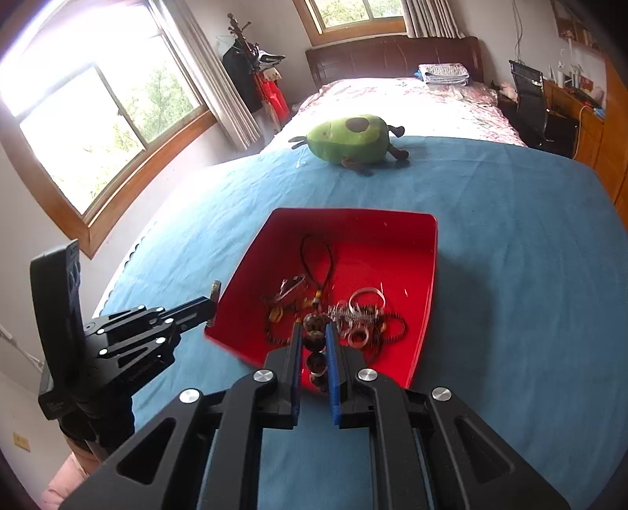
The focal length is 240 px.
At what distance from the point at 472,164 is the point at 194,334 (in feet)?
2.05

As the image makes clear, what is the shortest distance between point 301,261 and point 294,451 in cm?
27.6

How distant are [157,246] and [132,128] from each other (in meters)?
1.31

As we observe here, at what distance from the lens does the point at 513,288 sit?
0.24m

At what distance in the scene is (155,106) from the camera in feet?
4.01

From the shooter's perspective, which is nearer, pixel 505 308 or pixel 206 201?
pixel 505 308

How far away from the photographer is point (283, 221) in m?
0.38

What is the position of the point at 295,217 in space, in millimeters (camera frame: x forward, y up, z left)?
(375, 79, 28)

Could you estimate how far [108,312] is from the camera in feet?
1.71

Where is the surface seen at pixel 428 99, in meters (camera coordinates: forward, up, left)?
(1.360, 1.295, -0.882)

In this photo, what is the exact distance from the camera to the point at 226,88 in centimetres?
149.1

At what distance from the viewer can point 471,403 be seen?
7.45 inches

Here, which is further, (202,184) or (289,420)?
(202,184)

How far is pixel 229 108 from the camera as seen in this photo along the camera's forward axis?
158.5 cm

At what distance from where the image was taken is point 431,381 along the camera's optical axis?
0.22m

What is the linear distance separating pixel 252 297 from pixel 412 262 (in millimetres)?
239

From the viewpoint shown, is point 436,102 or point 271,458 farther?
point 436,102

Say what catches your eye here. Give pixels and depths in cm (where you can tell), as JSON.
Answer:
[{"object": "blue cloth", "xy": [510, 275], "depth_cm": 24.9}, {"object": "red box", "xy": [425, 298]}, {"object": "green avocado plush", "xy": [349, 141], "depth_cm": 44.0}, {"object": "brown bead bracelet", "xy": [314, 324]}, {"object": "bed", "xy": [400, 98], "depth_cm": 145.7}]
